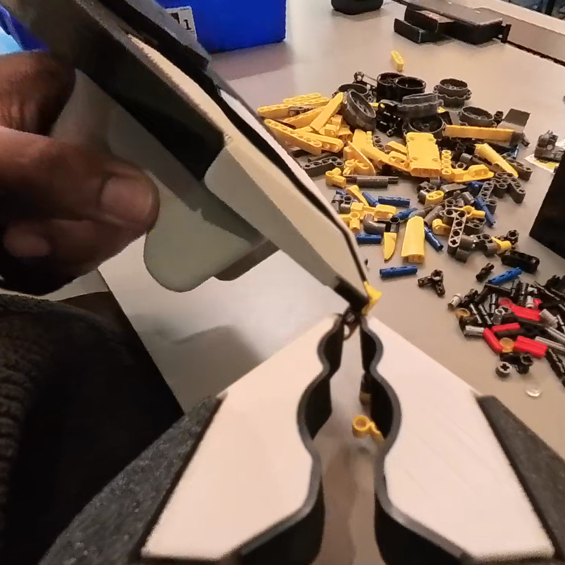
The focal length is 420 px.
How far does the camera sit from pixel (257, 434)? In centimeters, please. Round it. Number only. 8
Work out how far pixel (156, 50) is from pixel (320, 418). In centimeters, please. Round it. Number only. 13
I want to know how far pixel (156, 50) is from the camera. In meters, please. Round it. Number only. 0.16
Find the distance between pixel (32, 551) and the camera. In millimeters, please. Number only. 125
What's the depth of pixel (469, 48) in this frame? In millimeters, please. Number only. 575
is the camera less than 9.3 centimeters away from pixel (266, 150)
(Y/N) N
